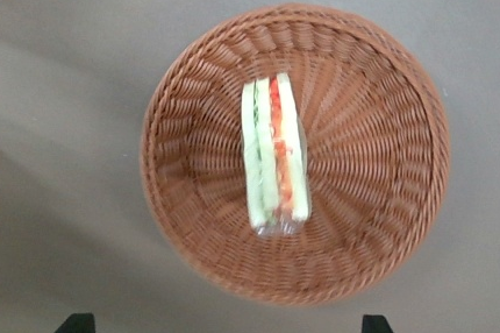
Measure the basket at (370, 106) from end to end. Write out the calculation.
Actual size ≈ 28.8 cm
Endpoints: (142, 154), (448, 154)
Size in the image = 448 - 142 = 306 px
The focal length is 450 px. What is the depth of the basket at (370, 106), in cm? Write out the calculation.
Depth = focal length · actual size / size in the image = 450 · 28.8 / 306 = 42.4 cm
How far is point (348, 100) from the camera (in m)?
0.449
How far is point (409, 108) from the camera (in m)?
0.425
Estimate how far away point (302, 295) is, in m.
0.466
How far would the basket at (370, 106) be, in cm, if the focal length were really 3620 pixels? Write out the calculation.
Depth = focal length · actual size / size in the image = 3620 · 28.8 / 306 = 340.7 cm
